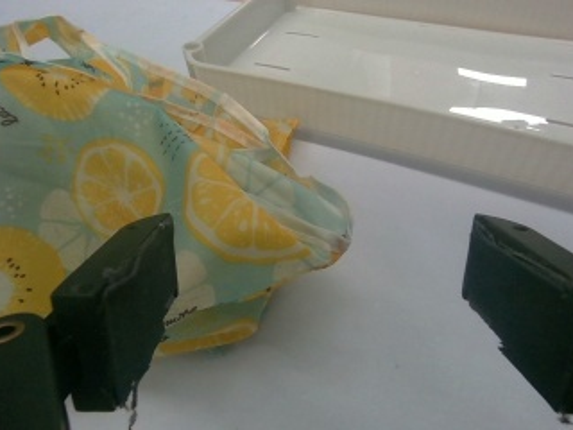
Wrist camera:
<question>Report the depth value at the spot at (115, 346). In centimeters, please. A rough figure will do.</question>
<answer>7 centimeters, roughly.</answer>
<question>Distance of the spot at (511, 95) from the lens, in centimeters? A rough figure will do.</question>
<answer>Depth: 30 centimeters.</answer>
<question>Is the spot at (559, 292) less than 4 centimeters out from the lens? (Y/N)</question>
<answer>N.</answer>
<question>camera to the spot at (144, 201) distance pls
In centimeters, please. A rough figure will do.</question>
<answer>The camera is 16 centimeters from the spot at (144, 201).</answer>
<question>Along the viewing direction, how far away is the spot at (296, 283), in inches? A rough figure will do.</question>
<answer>It's roughly 8 inches from the lens.</answer>
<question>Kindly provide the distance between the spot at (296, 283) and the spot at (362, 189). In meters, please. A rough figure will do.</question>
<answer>Straight line: 0.08 meters.</answer>
